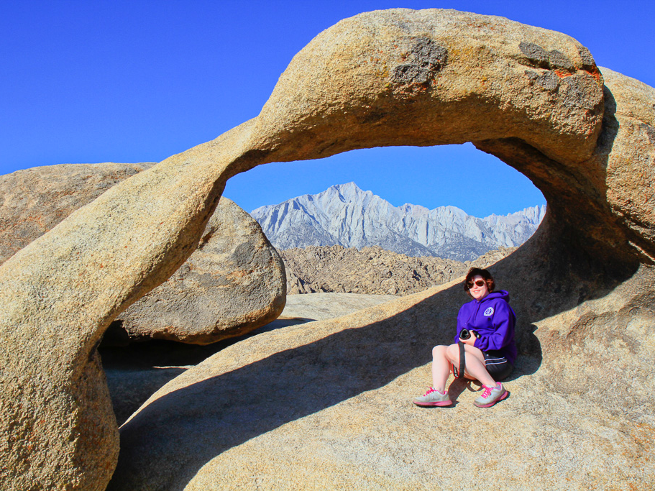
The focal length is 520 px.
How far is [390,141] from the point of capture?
322 cm

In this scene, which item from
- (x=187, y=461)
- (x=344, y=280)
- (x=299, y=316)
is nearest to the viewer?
(x=187, y=461)

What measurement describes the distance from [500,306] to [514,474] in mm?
1050

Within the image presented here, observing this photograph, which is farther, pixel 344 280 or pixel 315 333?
pixel 344 280

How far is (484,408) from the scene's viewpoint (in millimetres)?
3173

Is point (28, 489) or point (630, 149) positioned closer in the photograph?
point (28, 489)

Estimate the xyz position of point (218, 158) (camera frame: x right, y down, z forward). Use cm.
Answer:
(-64, -51, 300)

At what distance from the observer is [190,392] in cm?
374

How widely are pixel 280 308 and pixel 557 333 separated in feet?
8.73

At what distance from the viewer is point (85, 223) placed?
2.70m

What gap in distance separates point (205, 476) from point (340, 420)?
0.87 meters

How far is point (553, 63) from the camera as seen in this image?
9.29ft

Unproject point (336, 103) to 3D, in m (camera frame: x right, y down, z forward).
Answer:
(0.04, -0.76, 2.77)

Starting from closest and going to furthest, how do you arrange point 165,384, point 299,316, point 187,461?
point 187,461, point 165,384, point 299,316

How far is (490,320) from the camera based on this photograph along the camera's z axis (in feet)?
10.9

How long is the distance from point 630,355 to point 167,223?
9.68 ft

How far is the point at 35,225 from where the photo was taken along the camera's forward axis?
4910mm

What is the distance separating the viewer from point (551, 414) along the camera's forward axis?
3.08 metres

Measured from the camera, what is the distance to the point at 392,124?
2948 mm

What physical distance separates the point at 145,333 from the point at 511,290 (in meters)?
3.45

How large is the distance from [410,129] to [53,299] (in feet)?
6.89

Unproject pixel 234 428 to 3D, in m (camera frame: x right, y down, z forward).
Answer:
(-0.56, 1.11, 3.13)

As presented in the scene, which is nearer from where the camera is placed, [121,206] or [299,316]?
[121,206]
